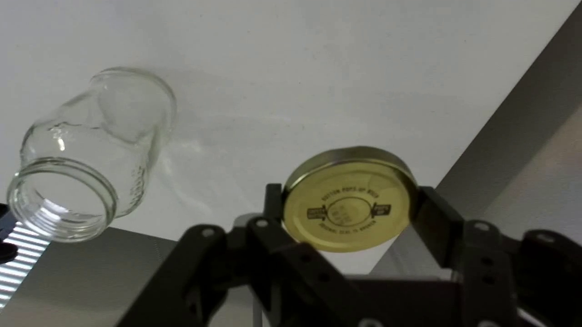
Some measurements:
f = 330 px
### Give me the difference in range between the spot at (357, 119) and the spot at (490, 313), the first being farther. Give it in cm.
31.2

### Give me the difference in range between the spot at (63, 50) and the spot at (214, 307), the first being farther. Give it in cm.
20.4

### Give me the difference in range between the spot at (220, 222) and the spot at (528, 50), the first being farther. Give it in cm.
9.5

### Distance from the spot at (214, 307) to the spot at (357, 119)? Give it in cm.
30.8

